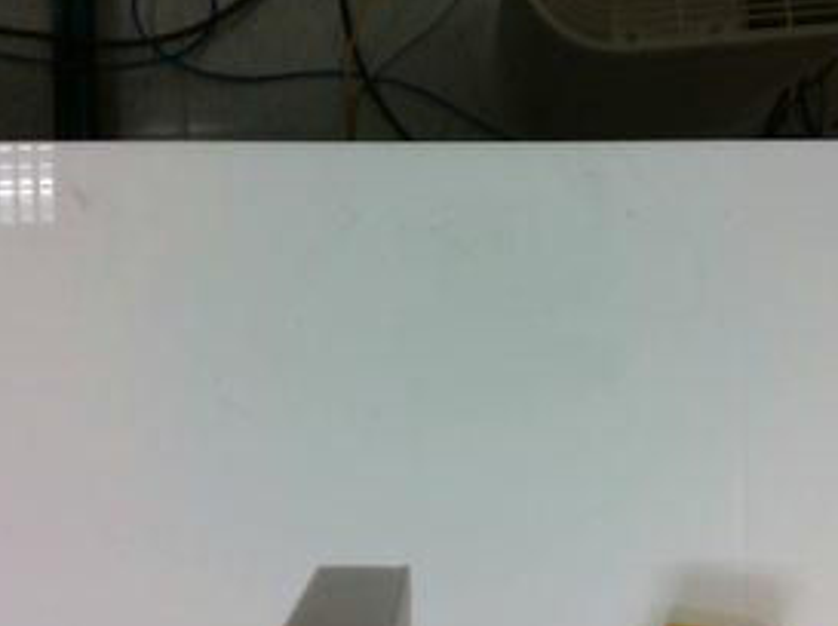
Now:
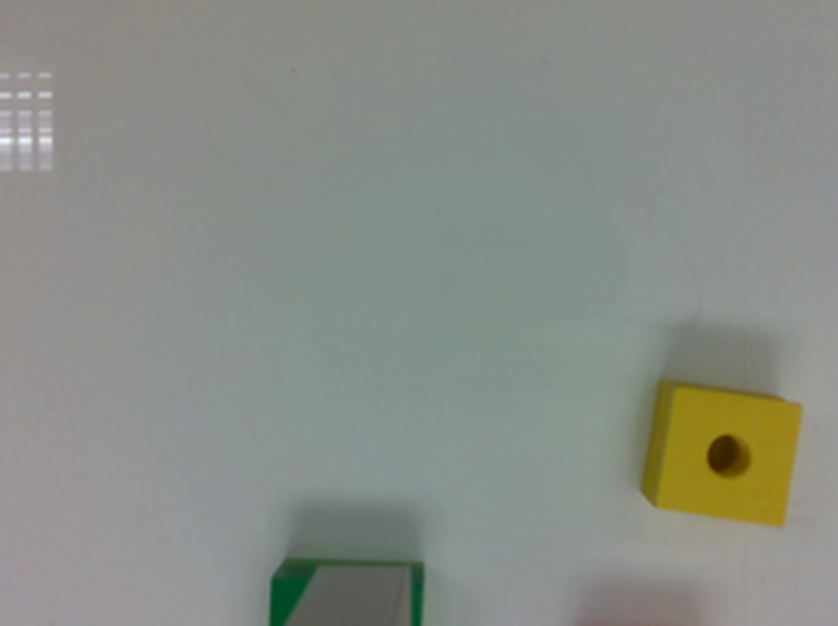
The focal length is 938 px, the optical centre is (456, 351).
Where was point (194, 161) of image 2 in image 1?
[201, 415]
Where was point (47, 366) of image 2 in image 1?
[58, 621]
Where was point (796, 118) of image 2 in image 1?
[797, 365]
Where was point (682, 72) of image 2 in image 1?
[683, 321]
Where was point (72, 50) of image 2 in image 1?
[77, 308]
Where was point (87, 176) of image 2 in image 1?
[94, 432]
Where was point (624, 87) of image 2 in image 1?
[626, 336]
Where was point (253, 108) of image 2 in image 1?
[258, 362]
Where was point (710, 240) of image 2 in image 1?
[714, 486]
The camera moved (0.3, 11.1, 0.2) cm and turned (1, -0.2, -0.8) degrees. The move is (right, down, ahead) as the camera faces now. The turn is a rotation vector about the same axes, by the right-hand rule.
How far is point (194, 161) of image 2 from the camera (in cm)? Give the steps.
Same point in image 1: (201, 415)
Lens distortion: small
Without the rotation = (201, 415) rotated by (-1, 0.2, 0.8) degrees = (203, 428)
Shift in y = 428 - 161 = 267 px
Pixels from centre = 428 - 351 = 77 px
Depth = (focal length * move down - pixels from centre * move ahead) / shift = (938 * 11.1 - 77 * 0.2) / 267 = (10411.8 - 15.4) / 267 = 10396.4 / 267 = 38.9 cm
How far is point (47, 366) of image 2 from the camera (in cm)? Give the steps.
Same point in image 1: (58, 621)
Lens distortion: small
Without the rotation = (58, 621) rotated by (-1, 0.2, 0.8) degrees = (56, 633)
Shift in y = 633 - 366 = 267 px
Pixels from centre = 633 - 351 = 282 px
Depth = (focal length * move down - pixels from centre * move ahead) / shift = (938 * 11.1 - 282 * 0.2) / 267 = (10411.8 - 56.4) / 267 = 10355.4 / 267 = 38.8 cm
